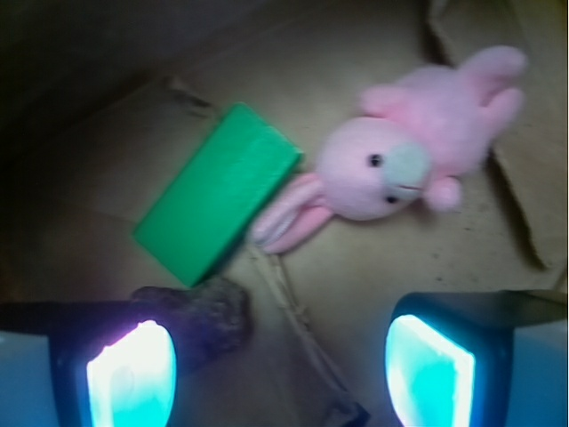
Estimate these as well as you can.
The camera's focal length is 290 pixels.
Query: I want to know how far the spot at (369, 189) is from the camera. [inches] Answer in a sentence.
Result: Measured from the camera, the spot at (369, 189) is 4.4 inches away.
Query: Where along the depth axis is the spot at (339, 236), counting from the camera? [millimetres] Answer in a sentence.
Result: The camera sees the spot at (339, 236) at a depth of 144 millimetres.
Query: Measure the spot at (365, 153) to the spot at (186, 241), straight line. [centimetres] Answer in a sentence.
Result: As the crow flies, the spot at (365, 153) to the spot at (186, 241) is 7.7 centimetres.
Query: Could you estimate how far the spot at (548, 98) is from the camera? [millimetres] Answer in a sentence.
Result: The distance from the camera to the spot at (548, 98) is 142 millimetres.
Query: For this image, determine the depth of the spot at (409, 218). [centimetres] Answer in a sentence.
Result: The camera sees the spot at (409, 218) at a depth of 14.9 centimetres.
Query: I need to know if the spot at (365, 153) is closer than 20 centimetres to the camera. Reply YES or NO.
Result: YES.
